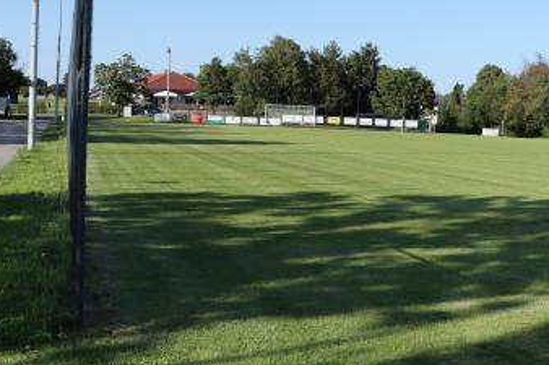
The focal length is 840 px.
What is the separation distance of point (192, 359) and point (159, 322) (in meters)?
1.03

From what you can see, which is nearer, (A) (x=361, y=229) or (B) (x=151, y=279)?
(B) (x=151, y=279)

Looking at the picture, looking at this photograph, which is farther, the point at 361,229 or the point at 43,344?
the point at 361,229

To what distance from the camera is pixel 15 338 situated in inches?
238

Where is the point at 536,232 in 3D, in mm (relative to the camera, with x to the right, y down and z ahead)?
(3788, 733, 11952)

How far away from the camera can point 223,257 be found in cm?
945

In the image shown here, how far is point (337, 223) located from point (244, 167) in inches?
499

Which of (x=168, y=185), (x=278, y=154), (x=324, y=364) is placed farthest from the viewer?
(x=278, y=154)

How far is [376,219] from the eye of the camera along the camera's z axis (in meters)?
13.2

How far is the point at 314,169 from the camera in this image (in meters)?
25.1

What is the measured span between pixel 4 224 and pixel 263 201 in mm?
5191

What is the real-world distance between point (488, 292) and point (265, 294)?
2082 mm

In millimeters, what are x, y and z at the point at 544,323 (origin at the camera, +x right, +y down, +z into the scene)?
(2147, 1123, 6609)

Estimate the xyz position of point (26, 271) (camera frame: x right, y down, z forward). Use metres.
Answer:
(-2.26, 0.81, 7.95)

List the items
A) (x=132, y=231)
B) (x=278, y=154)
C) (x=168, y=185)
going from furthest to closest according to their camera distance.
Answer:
(x=278, y=154) → (x=168, y=185) → (x=132, y=231)

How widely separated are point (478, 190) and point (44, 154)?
15761 mm

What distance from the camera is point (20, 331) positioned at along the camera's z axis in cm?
613

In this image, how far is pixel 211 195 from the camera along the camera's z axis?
1659 cm

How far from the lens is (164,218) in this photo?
42.8 ft

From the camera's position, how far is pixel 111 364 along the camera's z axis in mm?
5473

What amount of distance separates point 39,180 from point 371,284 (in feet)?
39.9

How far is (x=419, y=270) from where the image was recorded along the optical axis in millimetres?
8877

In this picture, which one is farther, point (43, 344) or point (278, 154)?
point (278, 154)
